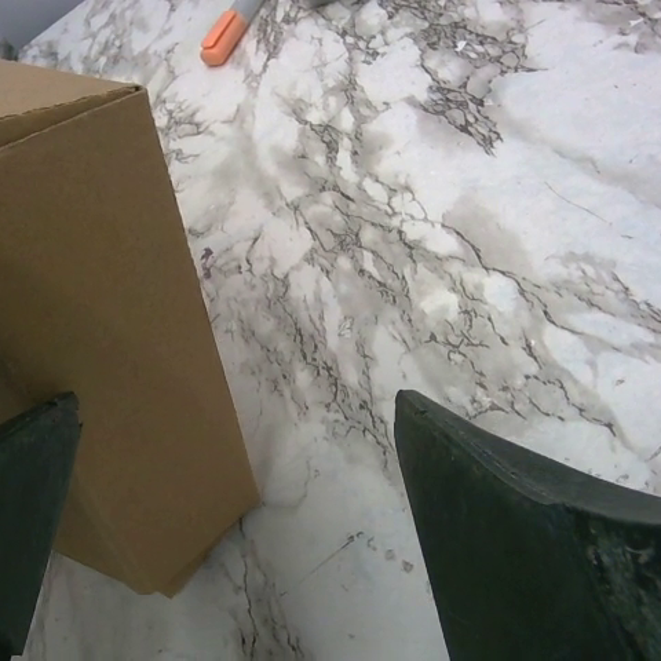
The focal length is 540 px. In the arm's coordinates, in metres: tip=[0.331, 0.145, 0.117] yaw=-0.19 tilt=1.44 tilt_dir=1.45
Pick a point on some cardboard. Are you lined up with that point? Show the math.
Cardboard: at (25, 265)
Where the gripper would land if lowered vertically: (352, 497)
Gap right in the image ≈ -0.024 m
Gap up in the image ≈ 0.017 m
Image right, in the arm's axes = (cos(yaw), sin(yaw)) = (cos(-0.19), sin(-0.19)) = (0.982, -0.189)
Image up, in the arm's axes = (-sin(yaw), cos(yaw)) = (0.189, 0.982)
Move = gap right * image right + gap up * image up = -0.024 * (0.982, -0.189) + 0.017 * (0.189, 0.982) = (-0.020, 0.021) m
New position = tip + move = (0.331, 0.145) + (-0.020, 0.021) = (0.311, 0.166) m
Distance to move = sqrt((-0.020)^2 + 0.021^2) = 0.029 m
Lined up (within 0.02 m)? 0.029 >= 0.02, so no
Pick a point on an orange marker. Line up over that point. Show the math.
Orange marker: at (230, 26)
Where the gripper would land if lowered vertically: (352, 497)
Gap right in the image ≈ -0.056 m
Gap up in the image ≈ 0.379 m
Image right, in the arm's axes = (cos(yaw), sin(yaw)) = (cos(-0.19), sin(-0.19)) = (0.982, -0.189)
Image up, in the arm's axes = (-sin(yaw), cos(yaw)) = (0.189, 0.982)
Move = gap right * image right + gap up * image up = -0.056 * (0.982, -0.189) + 0.379 * (0.189, 0.982) = (0.017, 0.383) m
New position = tip + move = (0.331, 0.145) + (0.017, 0.383) = (0.348, 0.528) m
Distance to move = sqrt(0.017^2 + 0.383^2) = 0.383 m
Already lined up (within 0.02 m)? 0.383 >= 0.02, so no
